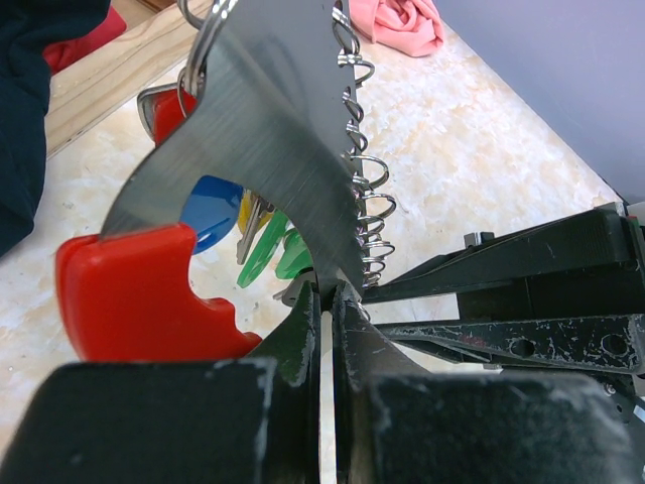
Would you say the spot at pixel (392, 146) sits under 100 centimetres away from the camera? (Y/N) Y
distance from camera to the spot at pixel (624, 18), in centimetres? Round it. 54
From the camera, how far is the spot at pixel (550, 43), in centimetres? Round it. 62
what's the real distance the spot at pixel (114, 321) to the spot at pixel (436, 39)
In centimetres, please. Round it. 62
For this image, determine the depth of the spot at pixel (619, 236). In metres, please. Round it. 0.15
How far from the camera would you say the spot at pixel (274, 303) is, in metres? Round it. 0.33
